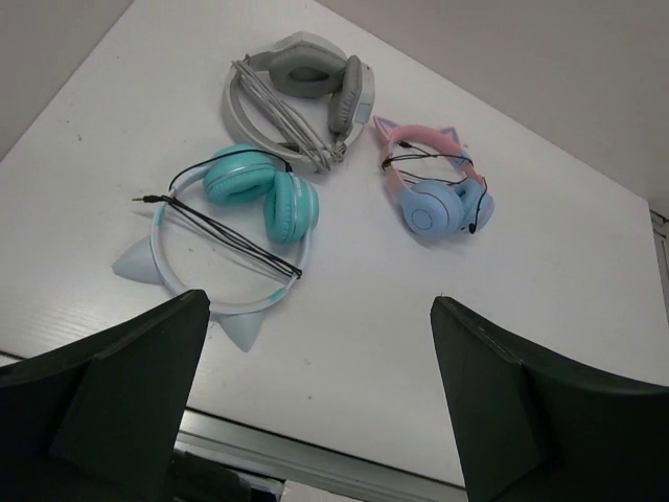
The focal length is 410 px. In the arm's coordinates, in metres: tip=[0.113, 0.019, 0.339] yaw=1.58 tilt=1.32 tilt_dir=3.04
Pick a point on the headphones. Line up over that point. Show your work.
Headphones: pixel (280, 206)
Where the gripper would land: (201, 388)
Offset right in the picture ≈ 0.053 m
Offset up in the picture ≈ 0.194 m
Picture right, in the arm's axes = (cos(yaw), sin(yaw)) = (cos(1.58), sin(1.58)) = (-0.009, 1.000)
Picture up, in the arm's axes = (-sin(yaw), cos(yaw)) = (-1.000, -0.009)
Move = offset right × picture right + offset up × picture up = 0.053 × (-0.009, 1.000) + 0.194 × (-1.000, -0.009) = (-0.194, 0.051) m
Goal = tip + move = (0.113, 0.019) + (-0.194, 0.051) = (-0.081, 0.070) m
Distance to move = √((-0.194)² + 0.051²) = 0.201 m
Already lined up (within 0.02 m)? 0.201 ≥ 0.02, so no
